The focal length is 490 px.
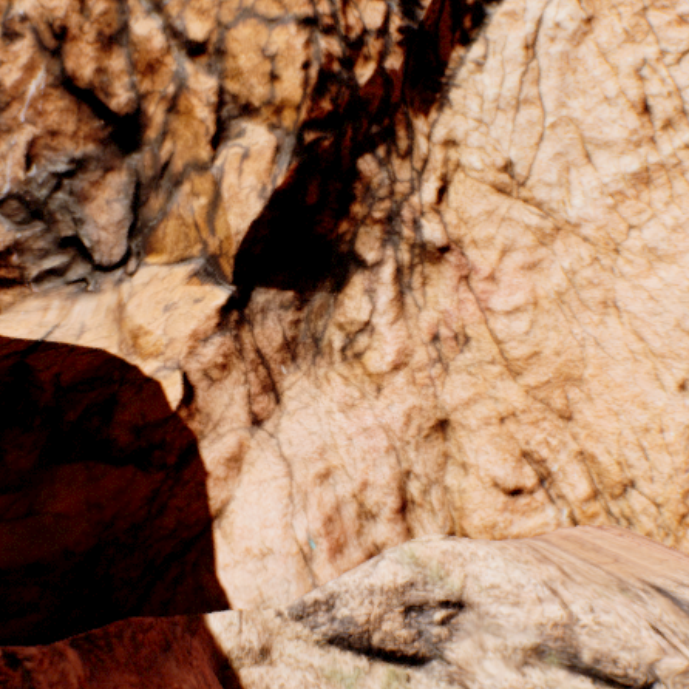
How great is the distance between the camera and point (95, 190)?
1223 cm

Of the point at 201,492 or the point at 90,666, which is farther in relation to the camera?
the point at 201,492

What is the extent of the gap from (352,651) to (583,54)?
52.9 feet

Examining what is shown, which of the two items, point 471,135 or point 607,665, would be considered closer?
point 607,665

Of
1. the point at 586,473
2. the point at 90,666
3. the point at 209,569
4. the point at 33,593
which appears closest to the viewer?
the point at 90,666

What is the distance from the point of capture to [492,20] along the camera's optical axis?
567 inches

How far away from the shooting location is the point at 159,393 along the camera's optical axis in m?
9.17

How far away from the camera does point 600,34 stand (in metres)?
15.3

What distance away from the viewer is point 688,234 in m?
14.6

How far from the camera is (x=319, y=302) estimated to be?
12741 mm

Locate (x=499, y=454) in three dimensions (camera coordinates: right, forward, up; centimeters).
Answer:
(342, 1147, -253)

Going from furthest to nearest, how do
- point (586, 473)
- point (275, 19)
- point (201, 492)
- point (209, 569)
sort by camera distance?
point (586, 473)
point (275, 19)
point (201, 492)
point (209, 569)

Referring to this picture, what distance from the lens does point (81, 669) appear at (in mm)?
4246

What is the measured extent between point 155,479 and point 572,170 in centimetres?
1344

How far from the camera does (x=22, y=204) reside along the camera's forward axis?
12.3 metres

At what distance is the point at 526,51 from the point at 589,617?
45.7 feet

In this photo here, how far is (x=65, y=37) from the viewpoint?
11.5 metres

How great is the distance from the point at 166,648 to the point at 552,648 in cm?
512

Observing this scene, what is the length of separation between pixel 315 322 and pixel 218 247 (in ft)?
9.91

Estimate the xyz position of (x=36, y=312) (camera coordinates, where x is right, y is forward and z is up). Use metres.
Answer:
(-7.47, 11.24, 0.75)

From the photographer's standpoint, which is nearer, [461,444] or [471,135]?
[461,444]

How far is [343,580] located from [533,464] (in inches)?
244

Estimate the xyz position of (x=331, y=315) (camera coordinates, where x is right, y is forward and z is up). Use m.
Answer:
(-0.41, 12.84, 0.70)
